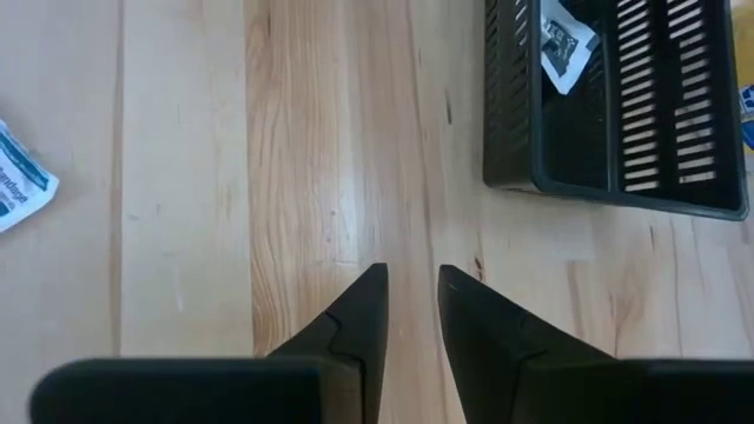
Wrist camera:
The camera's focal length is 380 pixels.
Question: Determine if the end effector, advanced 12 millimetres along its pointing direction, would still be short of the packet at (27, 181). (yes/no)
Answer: Yes

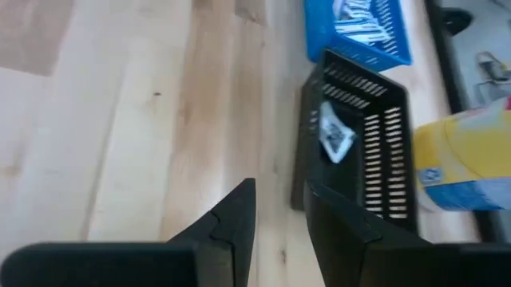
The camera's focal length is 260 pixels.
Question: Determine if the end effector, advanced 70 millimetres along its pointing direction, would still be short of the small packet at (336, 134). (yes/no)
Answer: Yes

